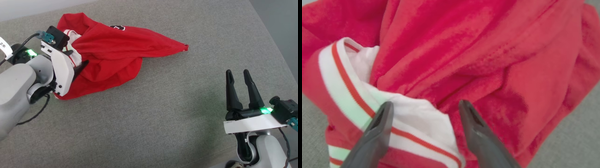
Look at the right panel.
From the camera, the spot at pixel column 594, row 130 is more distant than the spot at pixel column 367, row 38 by 36 mm.
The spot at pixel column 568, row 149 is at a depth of 156 mm.
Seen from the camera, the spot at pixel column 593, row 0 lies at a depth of 215 mm.
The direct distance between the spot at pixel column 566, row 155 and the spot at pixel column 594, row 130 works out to 39 mm.
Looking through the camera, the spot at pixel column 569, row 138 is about 159 mm away.
